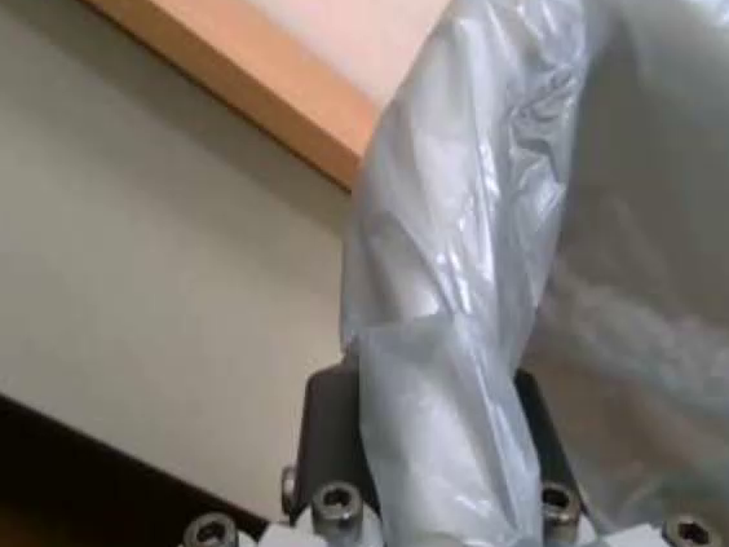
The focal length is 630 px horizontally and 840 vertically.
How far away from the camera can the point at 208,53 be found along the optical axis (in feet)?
0.814

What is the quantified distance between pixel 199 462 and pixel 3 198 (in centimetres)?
12.8

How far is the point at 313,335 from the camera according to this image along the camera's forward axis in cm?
31.0

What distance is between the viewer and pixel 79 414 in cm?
29.4

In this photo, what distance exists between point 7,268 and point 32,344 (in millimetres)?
28

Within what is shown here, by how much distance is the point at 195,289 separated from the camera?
29.0cm

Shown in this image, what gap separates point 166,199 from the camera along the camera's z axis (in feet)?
0.905

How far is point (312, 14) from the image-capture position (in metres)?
0.591

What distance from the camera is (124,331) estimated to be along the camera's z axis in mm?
288

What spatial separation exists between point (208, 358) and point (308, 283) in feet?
0.180

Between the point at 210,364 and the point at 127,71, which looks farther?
the point at 210,364

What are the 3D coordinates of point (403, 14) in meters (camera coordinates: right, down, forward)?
(0.036, -0.179, 0.608)

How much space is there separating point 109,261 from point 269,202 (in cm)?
7.3

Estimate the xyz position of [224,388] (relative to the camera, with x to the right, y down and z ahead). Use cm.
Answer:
(-6.9, 4.3, 30.7)

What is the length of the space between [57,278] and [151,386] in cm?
5.6

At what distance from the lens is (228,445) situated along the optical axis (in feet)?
1.036

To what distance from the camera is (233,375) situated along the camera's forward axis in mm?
306

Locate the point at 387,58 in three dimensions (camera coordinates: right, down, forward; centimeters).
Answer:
(2.1, -15.1, 61.5)

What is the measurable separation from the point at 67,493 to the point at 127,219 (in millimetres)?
394

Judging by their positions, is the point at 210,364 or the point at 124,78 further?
the point at 210,364
